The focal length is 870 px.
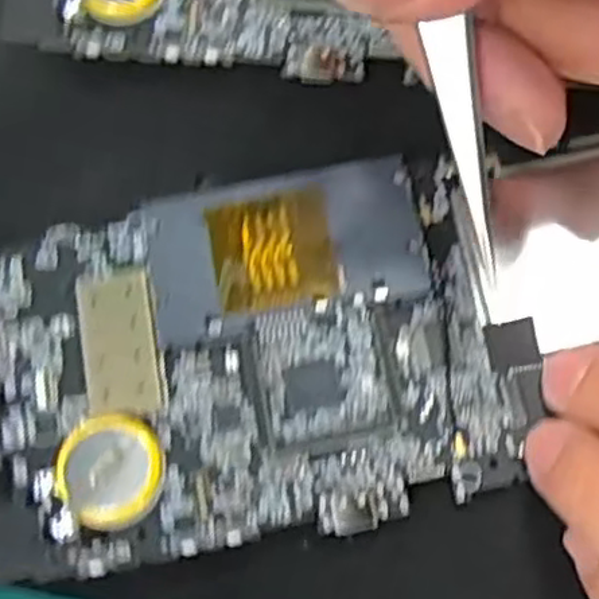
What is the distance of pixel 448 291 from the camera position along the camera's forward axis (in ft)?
0.596

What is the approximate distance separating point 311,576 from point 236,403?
3.8 cm

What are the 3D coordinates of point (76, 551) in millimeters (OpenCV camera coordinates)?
(-43, 49, 173)

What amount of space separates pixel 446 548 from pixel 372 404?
0.106 feet

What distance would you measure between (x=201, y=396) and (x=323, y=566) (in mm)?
42

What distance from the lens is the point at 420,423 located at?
173mm

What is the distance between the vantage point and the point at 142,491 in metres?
0.174

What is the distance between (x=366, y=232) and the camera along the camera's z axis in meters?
0.184

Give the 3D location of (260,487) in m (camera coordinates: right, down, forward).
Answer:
(-0.008, 0.037, 0.172)

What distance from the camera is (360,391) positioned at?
17.7 centimetres

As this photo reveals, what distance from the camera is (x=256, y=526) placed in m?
0.170

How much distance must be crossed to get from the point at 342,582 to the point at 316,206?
78 mm

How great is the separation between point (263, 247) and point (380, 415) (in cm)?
4.4

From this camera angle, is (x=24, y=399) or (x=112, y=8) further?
(x=112, y=8)

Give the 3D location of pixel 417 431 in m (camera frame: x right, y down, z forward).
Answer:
(0.024, 0.027, 0.172)

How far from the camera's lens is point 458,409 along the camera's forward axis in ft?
0.567

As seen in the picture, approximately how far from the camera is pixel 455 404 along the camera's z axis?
0.173 metres

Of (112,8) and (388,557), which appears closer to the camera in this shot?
(388,557)

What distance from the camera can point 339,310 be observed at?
0.596 feet

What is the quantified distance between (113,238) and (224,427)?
0.161 ft
